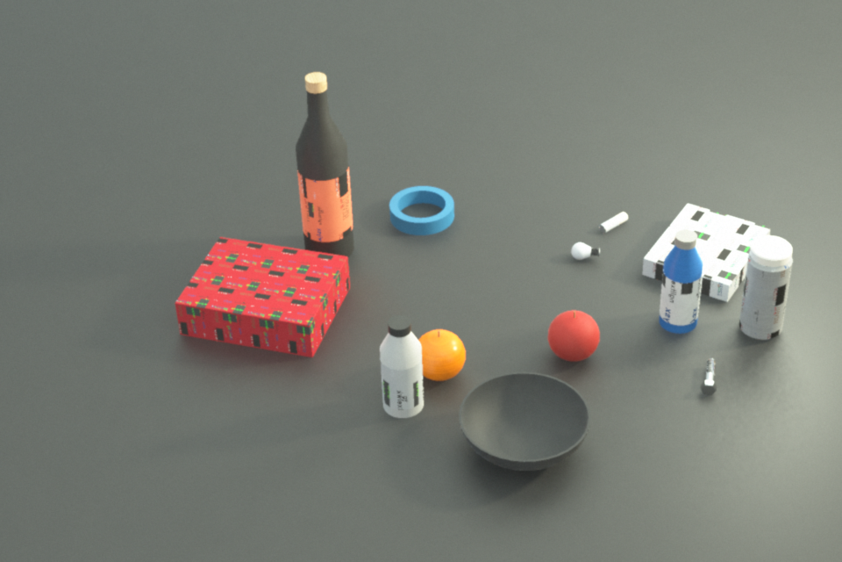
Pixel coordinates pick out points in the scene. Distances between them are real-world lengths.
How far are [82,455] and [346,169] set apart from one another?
56.9 cm

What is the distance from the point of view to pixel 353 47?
2.826 meters

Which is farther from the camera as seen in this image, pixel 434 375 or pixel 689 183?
pixel 689 183

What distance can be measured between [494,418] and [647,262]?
0.394 metres

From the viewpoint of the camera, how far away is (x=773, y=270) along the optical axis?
203.8 cm

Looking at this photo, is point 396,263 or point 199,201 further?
point 199,201

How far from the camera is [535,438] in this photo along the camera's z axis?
1.967m

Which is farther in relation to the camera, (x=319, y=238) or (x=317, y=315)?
(x=319, y=238)

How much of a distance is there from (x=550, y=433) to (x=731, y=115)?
87.0 cm

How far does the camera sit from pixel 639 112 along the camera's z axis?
261.1cm

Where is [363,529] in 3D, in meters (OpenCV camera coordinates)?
(-0.071, 0.306, 1.853)

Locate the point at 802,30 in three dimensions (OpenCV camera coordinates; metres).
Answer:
(0.717, -0.471, 2.829)

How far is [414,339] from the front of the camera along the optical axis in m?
1.960

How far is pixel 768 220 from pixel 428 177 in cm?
55.0

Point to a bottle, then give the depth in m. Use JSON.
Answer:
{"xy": [324, 176], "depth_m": 2.196}

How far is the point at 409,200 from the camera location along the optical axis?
240.2 centimetres

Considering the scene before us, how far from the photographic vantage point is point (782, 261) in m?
2.032

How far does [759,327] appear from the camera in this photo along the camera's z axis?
209.7 cm
